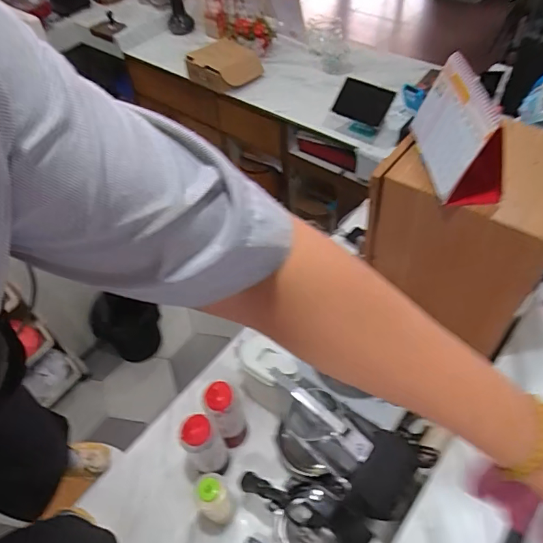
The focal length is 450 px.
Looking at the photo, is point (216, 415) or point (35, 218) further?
point (216, 415)

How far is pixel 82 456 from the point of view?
1160 millimetres

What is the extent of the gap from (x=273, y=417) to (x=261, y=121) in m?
1.514

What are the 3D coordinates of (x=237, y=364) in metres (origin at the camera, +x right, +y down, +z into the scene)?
(-0.088, 0.242, 1.161)

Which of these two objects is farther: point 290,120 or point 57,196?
point 290,120

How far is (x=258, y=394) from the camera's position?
1.133m

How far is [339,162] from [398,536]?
5.541 ft

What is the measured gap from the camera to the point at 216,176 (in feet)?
0.813

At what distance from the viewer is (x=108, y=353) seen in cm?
225.5

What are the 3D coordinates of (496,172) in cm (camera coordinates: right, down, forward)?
(36.7, -16.2, 72.8)

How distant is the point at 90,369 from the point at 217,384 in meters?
1.605

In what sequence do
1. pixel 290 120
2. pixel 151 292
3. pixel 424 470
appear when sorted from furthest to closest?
pixel 290 120 → pixel 424 470 → pixel 151 292

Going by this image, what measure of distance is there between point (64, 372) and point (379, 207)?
1.827 meters

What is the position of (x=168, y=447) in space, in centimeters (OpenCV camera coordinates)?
(-24.5, 41.9, 106.8)

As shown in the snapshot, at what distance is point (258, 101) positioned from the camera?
2.261 metres

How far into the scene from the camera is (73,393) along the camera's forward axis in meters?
2.227

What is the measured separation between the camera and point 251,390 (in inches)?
44.99

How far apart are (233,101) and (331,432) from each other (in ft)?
5.682

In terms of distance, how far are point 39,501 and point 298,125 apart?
70.07 inches

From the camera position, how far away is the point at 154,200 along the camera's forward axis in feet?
0.734

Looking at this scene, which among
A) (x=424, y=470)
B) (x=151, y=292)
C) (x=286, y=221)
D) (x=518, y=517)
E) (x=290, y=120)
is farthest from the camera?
(x=290, y=120)

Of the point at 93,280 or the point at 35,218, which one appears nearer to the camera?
the point at 35,218

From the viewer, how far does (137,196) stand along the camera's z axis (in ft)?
0.718
